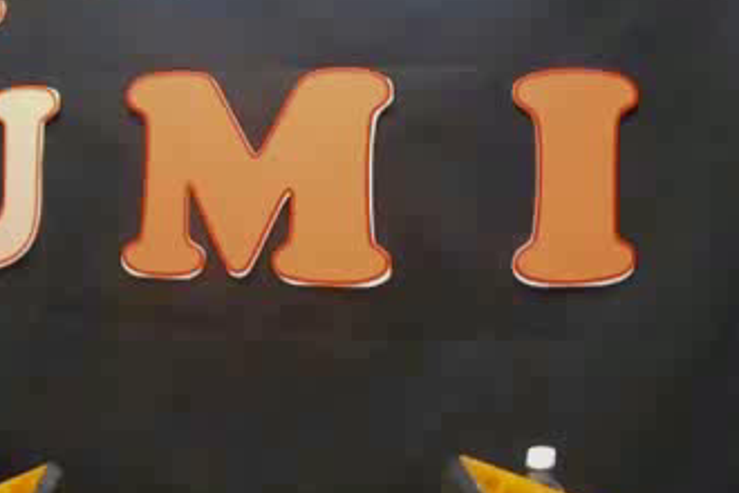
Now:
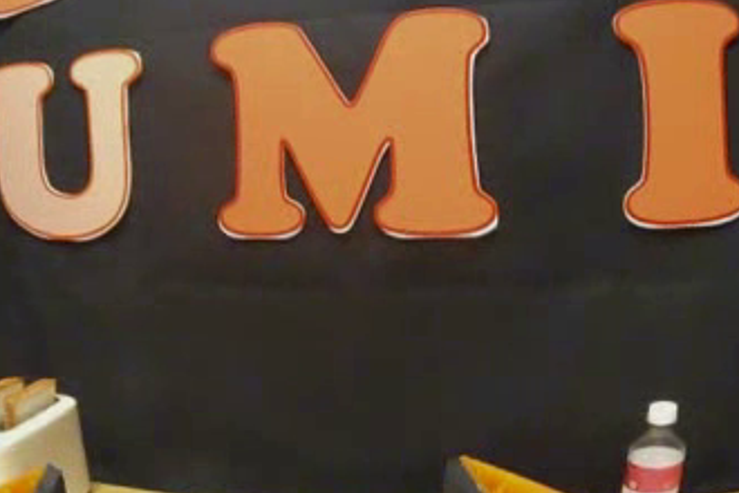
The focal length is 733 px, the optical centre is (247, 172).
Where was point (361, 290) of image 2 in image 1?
[255, 331]
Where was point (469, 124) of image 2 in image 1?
[367, 180]
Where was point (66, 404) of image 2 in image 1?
out of view
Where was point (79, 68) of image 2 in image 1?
[0, 101]
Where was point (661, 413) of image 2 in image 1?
[540, 458]
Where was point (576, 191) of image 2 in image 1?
[467, 248]
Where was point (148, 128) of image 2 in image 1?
[61, 164]
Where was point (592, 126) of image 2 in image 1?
[486, 187]
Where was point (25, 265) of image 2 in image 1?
out of view
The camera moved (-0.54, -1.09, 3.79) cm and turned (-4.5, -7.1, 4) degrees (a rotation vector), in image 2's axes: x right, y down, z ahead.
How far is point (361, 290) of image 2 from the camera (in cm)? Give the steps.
In image 1: (255, 331)
Lens distortion: too large to triangulate
Depth by eye ≈ 86.0 cm
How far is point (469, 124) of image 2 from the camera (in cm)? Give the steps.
In image 1: (367, 180)
Lens distortion: too large to triangulate
Depth by eye ≈ 82.4 cm
